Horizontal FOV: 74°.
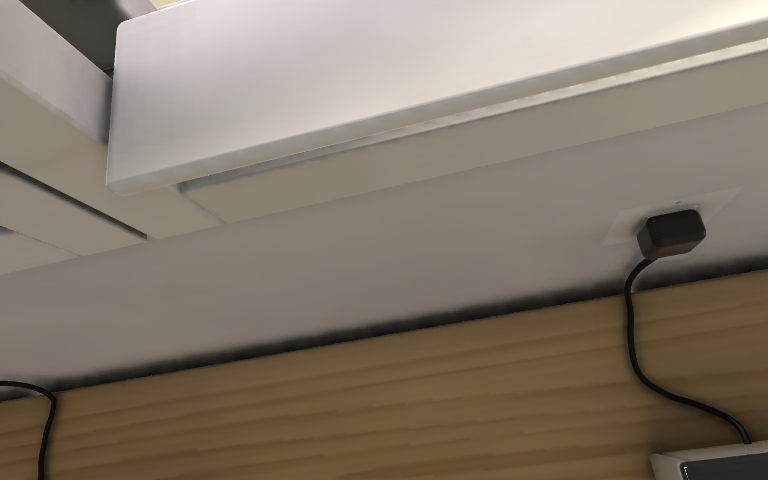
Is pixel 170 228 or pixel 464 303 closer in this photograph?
pixel 170 228

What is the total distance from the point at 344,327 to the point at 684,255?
358mm

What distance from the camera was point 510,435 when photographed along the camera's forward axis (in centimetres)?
51.6

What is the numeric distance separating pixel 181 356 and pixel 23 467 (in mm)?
245

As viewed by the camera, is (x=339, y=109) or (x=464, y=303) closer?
(x=339, y=109)

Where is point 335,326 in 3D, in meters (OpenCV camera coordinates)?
(-0.055, 0.098, 0.576)

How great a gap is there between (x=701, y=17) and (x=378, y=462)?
505 millimetres

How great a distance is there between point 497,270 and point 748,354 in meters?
0.270

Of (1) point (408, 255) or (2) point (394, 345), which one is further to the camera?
(2) point (394, 345)

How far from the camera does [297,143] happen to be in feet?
0.518

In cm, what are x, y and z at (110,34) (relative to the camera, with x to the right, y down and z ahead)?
(-13.5, -10.2, 25.1)

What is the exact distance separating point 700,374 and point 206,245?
473 millimetres

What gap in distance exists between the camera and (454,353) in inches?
21.87

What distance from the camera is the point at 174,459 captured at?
0.591 meters

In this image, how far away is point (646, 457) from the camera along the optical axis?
1.585ft

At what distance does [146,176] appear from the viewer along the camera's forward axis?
0.167m

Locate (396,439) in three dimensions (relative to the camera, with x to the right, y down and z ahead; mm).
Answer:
(13, 212, 541)

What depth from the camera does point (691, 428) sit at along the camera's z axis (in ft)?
1.582

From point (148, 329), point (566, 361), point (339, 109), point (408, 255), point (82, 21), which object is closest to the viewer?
point (339, 109)

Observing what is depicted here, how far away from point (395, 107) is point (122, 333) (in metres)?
0.434

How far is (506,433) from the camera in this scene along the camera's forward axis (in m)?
0.518

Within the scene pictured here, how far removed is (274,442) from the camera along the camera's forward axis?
570mm

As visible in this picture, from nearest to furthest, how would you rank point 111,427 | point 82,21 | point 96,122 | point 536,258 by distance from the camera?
point 96,122 < point 82,21 < point 536,258 < point 111,427
